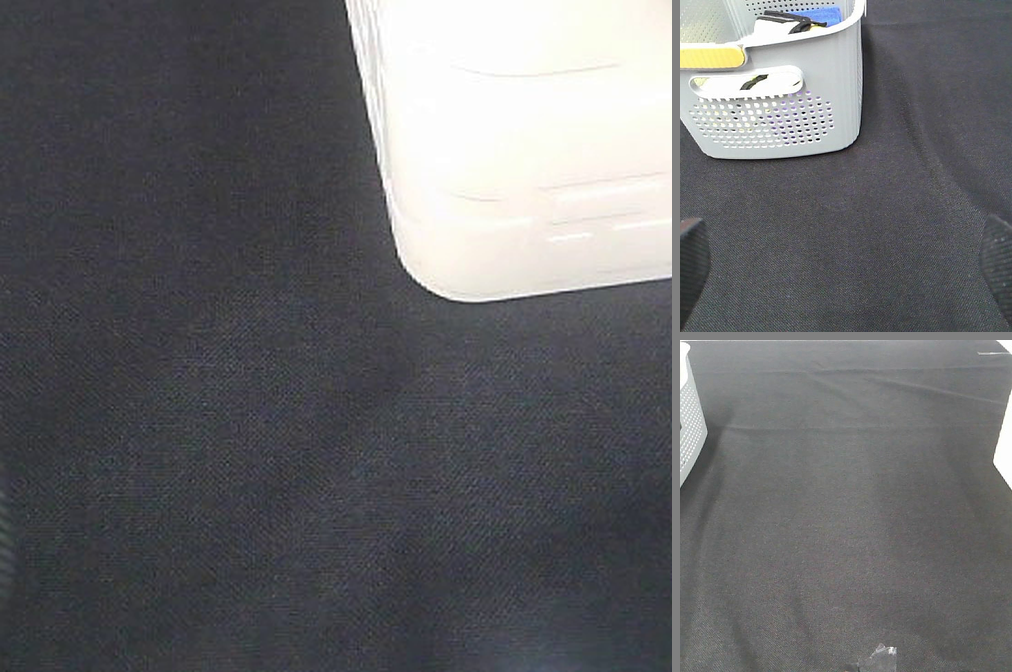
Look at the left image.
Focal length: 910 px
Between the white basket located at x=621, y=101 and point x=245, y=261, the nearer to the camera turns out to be the white basket located at x=621, y=101.
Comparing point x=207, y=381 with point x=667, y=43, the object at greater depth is point x=207, y=381.
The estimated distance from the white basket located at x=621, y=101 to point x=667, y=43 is 2.4 cm.
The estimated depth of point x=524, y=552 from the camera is 33.7 cm.
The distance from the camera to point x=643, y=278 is 38.4 cm.
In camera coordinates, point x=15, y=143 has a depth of 44.3 cm.
